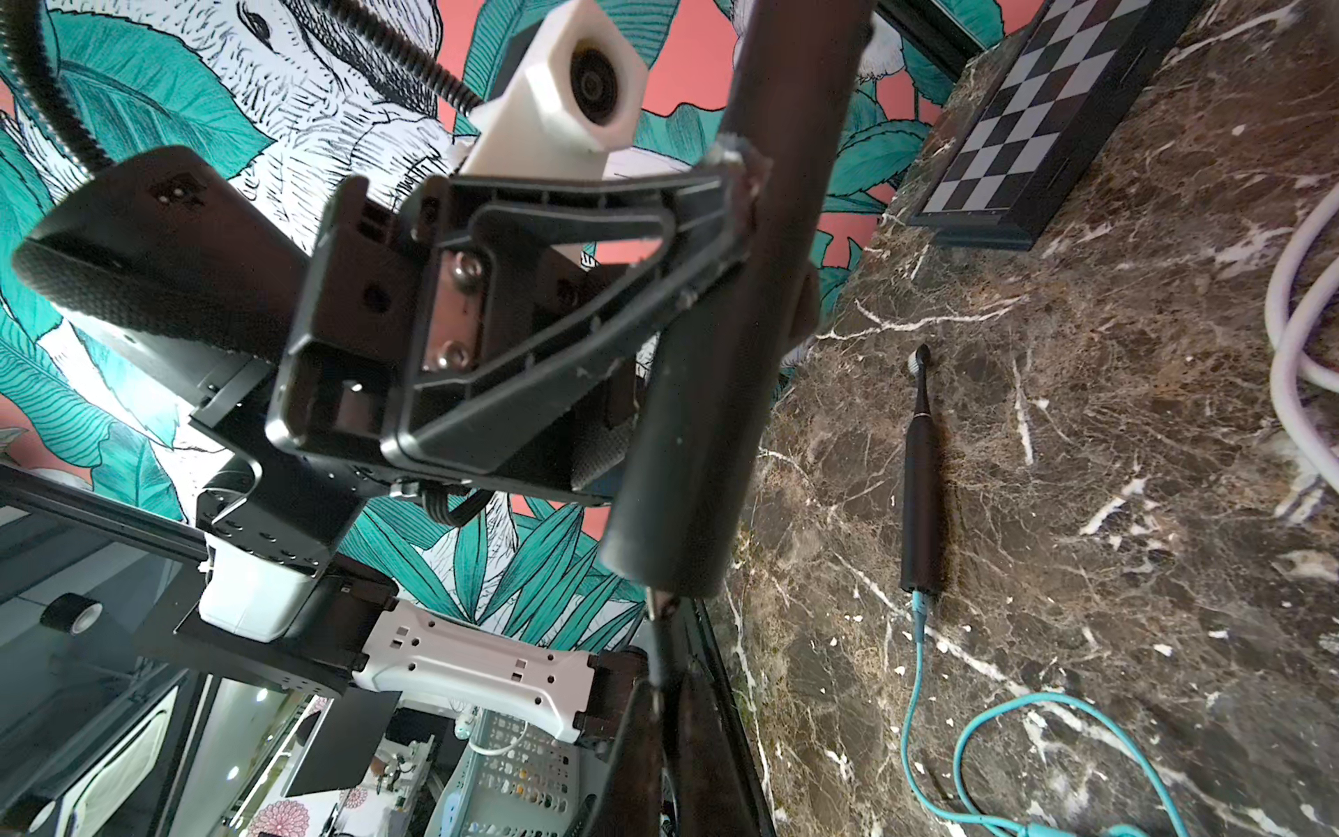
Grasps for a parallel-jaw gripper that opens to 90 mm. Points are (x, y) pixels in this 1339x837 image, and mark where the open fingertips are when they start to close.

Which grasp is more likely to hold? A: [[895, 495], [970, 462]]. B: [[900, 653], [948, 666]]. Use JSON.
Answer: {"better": "A", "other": "off_balance"}

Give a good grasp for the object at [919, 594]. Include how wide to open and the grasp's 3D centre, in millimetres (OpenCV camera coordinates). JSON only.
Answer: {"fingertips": [[893, 519], [969, 446]], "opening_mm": 78, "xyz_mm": [208, 39, 365]}

